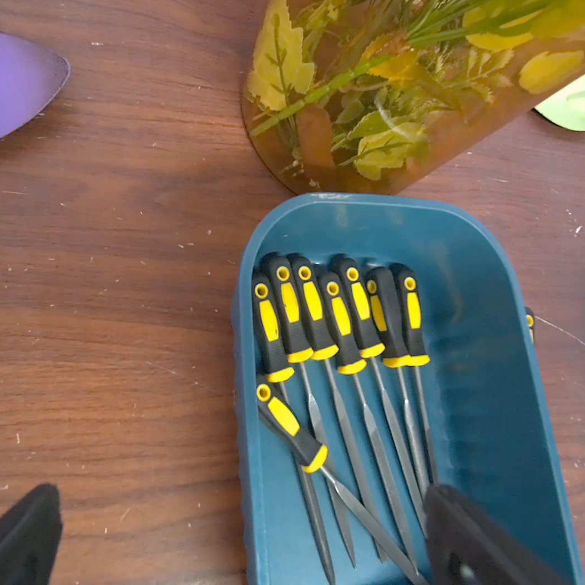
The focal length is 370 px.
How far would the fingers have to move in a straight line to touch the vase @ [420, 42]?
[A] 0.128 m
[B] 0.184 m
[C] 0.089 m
B
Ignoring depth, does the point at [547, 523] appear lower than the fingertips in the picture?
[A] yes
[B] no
A
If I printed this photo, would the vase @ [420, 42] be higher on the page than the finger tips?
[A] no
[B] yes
B
